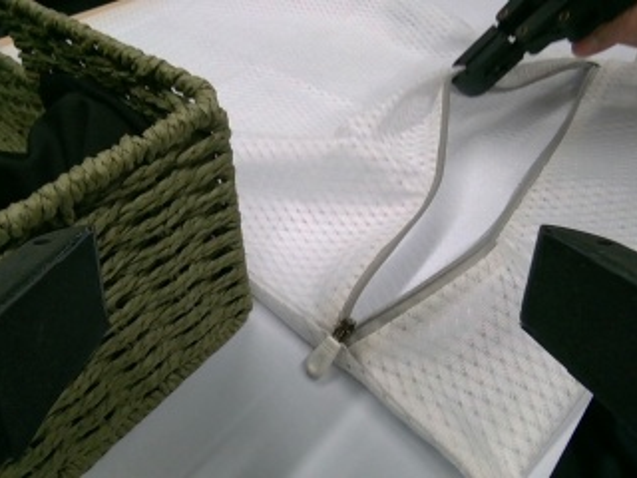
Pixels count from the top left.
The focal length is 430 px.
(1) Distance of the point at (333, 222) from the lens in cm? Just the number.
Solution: 25.3
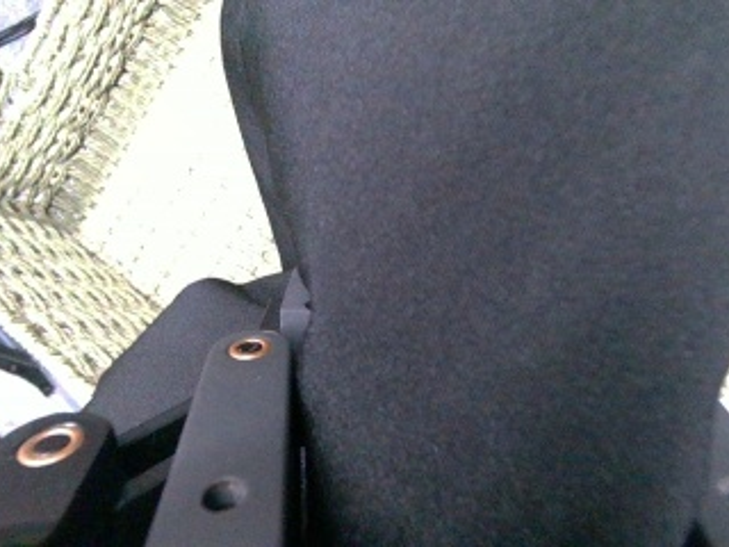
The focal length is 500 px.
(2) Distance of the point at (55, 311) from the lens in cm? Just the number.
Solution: 25.8
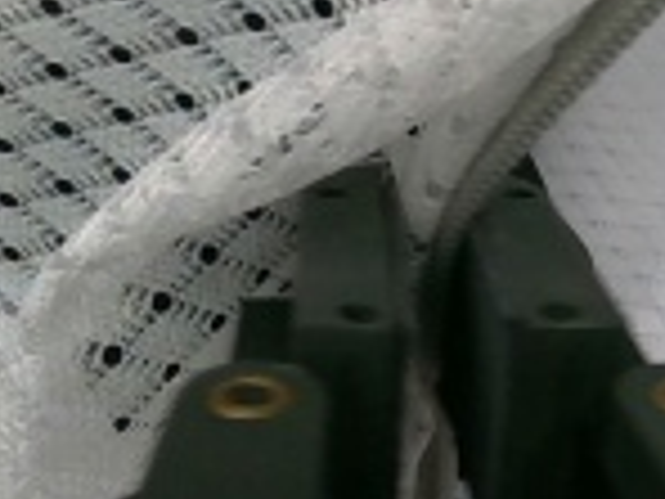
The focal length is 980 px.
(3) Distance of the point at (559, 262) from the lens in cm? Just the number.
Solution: 8.6
